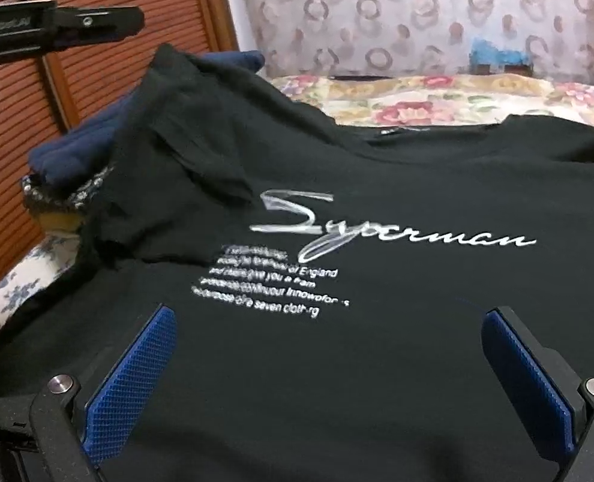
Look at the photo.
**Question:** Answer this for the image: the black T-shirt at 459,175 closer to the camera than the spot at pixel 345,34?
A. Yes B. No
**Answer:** A.

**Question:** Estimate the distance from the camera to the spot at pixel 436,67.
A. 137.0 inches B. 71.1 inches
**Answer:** B.

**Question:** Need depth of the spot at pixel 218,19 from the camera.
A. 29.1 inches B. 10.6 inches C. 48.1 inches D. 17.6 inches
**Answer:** C.

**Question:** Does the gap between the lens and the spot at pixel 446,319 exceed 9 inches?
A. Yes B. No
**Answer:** B.

